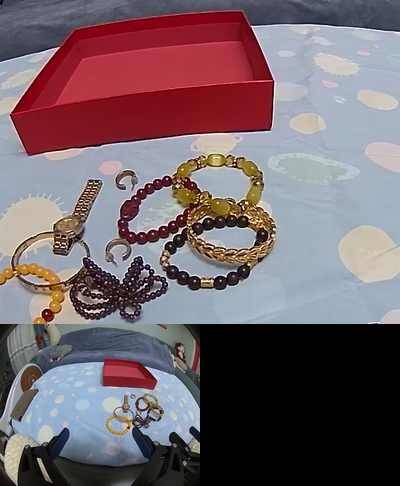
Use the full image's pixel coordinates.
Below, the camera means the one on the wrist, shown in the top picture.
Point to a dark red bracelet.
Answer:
(144, 213)

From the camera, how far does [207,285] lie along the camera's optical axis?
0.697 feet

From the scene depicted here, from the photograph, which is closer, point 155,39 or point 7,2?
point 155,39

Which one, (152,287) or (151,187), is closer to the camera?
(152,287)

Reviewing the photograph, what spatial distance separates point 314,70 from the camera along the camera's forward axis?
43.5cm

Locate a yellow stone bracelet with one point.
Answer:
(219, 183)

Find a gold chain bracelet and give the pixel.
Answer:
(231, 237)

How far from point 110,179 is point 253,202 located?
0.12 meters

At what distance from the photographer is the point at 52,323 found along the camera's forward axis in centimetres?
20.0

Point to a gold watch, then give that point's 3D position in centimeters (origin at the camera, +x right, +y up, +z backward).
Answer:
(75, 217), at (-9.2, -3.9, -26.1)

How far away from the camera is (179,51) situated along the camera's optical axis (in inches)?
19.82

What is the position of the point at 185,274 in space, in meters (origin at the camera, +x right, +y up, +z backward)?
(-0.009, -0.068, -0.217)

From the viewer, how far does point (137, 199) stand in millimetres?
275

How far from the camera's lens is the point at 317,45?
502 millimetres

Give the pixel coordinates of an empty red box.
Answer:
(156,84)

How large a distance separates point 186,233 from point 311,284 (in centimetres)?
8.8

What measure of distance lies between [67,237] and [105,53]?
354mm

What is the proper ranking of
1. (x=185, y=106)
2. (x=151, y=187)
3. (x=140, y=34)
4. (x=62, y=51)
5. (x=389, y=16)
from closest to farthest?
(x=151, y=187), (x=185, y=106), (x=62, y=51), (x=140, y=34), (x=389, y=16)

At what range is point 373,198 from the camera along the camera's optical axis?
26.0 centimetres

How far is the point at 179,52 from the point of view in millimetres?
500

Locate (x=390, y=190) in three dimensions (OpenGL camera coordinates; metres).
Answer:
(0.149, -0.017, -0.266)

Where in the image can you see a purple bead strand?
[117, 288]

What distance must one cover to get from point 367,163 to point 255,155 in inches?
3.77
